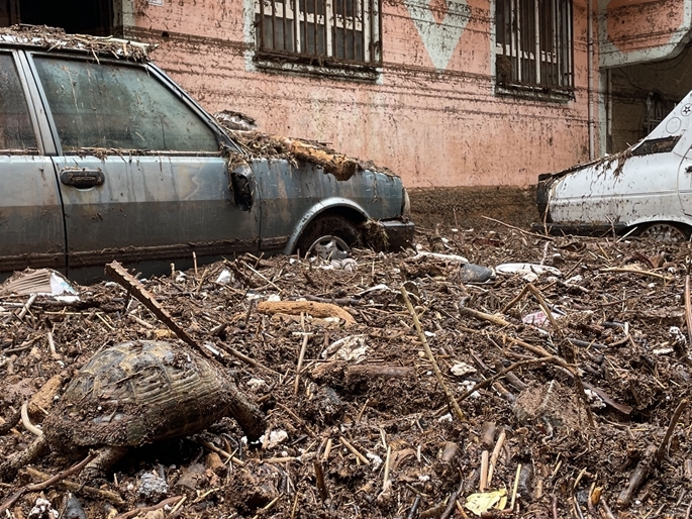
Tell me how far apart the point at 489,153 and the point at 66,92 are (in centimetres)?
896

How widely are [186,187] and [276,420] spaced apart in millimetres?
2391

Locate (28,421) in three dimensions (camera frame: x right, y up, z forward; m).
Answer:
(-1.01, -0.52, 2.71)

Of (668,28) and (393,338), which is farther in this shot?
(668,28)

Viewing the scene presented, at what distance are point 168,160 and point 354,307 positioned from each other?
1.51m

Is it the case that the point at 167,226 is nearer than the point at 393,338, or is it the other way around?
the point at 393,338

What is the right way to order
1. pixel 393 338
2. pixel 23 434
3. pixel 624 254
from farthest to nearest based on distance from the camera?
pixel 624 254, pixel 393 338, pixel 23 434

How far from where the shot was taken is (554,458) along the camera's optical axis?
283cm

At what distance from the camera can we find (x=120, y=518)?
2.30 meters

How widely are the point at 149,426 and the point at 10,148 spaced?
239 centimetres

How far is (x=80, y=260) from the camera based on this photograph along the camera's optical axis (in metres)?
4.52

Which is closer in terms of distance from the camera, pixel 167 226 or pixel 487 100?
pixel 167 226

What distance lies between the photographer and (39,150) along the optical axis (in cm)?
440

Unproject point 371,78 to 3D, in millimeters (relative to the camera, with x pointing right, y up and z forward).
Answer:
(291, 2192, 10807)

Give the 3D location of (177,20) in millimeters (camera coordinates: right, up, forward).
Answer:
(-1653, 2330, 8562)

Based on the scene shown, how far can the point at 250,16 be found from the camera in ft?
30.5

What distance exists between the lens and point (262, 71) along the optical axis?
9400 millimetres

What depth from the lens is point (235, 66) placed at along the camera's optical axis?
359 inches

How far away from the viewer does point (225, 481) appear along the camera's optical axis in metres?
2.50

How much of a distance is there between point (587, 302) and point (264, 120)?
5434 mm

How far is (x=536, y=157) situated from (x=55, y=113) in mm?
10360

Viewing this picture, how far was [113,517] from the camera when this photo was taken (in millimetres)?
2308

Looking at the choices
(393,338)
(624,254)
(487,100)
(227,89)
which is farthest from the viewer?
(487,100)
